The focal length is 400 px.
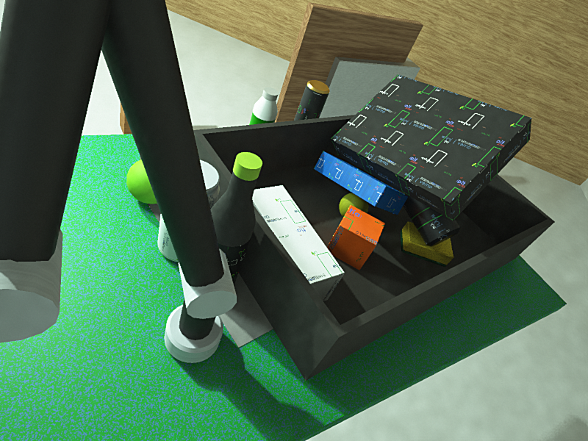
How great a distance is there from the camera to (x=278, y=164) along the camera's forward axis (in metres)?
0.818

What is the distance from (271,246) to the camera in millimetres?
532

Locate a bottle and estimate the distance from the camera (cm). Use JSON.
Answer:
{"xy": [237, 211], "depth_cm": 47.9}

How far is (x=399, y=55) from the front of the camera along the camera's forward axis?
2154mm

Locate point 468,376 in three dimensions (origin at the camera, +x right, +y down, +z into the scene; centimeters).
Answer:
(78.7, 70.4, 180.7)

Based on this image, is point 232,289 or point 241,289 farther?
point 241,289

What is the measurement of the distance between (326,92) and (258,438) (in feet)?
2.219

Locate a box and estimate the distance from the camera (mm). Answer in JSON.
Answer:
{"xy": [361, 184], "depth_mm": 716}

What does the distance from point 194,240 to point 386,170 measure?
1.521 feet

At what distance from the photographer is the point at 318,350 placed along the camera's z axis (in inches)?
19.58

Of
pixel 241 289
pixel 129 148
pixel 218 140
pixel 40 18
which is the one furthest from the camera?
pixel 129 148

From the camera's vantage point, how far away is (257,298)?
1.956 feet

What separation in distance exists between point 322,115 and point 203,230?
1.910m

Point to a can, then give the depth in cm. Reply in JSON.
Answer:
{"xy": [312, 101], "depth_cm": 87.5}

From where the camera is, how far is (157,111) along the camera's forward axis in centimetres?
25.1

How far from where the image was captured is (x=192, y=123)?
2.511 metres

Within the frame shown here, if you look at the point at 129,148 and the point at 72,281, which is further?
the point at 129,148

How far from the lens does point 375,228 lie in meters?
0.691

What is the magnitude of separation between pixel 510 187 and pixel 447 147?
25.7 centimetres

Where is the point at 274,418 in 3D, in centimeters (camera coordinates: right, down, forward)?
(-2.4, 24.3, 49.2)
